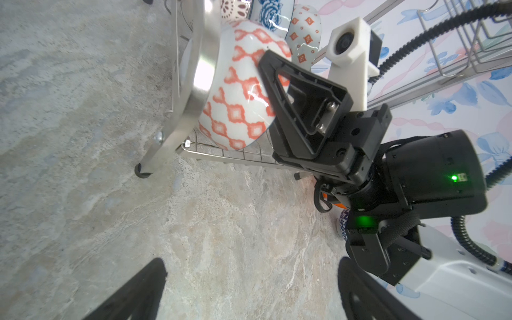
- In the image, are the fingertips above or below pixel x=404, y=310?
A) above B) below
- A)
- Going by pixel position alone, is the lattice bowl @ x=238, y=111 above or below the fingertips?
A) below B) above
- B)
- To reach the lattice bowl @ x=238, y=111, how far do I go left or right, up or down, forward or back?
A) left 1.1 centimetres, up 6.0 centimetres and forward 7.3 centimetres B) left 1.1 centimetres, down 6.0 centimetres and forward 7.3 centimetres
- A)
